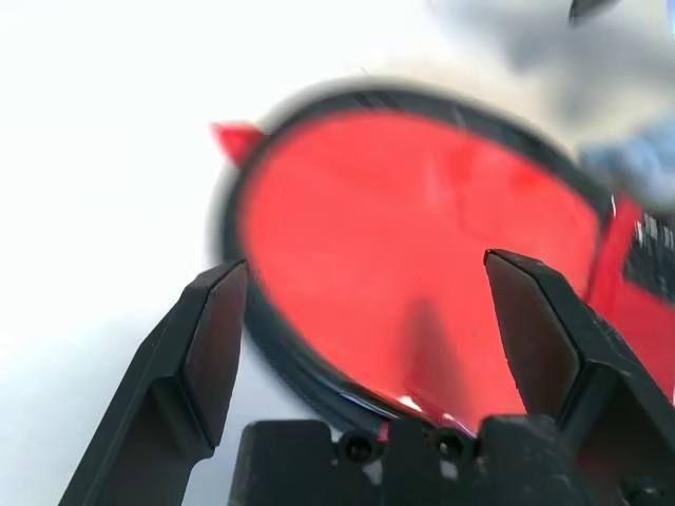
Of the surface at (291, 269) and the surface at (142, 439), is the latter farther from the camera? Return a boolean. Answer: False
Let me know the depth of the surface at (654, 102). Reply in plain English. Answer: Looks like 360 millimeters.
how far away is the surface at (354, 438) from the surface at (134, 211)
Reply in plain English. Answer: About 157 millimeters apart.
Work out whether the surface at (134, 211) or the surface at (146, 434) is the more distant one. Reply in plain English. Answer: The surface at (134, 211) sits farther back.
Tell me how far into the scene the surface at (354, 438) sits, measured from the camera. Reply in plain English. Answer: About 62 millimeters from the camera.
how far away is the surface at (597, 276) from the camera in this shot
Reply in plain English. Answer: The depth is 204 millimeters.
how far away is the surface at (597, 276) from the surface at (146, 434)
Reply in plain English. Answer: My estimate is 210 millimeters.
